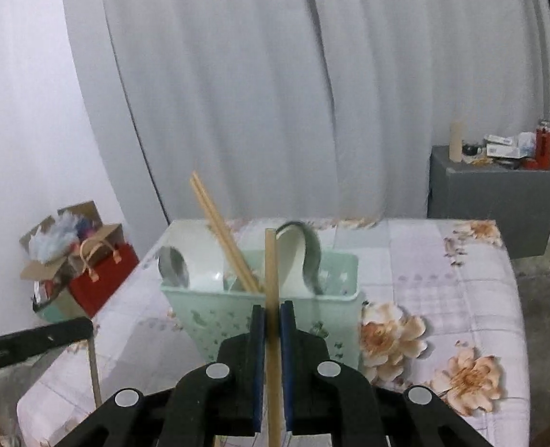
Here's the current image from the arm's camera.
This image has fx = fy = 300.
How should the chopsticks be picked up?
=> Grip gently and lift straight out.
Is the grey cabinet located at 493,203 at less than 43 cm from the camera? Write 1 for yes and 0 for no.
=> 0
Say the depth of the metal spoon located at 174,265. In cm, please. Just the number.
=> 29.6
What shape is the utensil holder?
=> Rectangular
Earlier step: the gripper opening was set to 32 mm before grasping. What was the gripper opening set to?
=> 32 mm
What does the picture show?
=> A gripper holds a thin wooden stick in front of a pale green utensil holder on a flower-patterned tablecloth, with grey curtains behind.
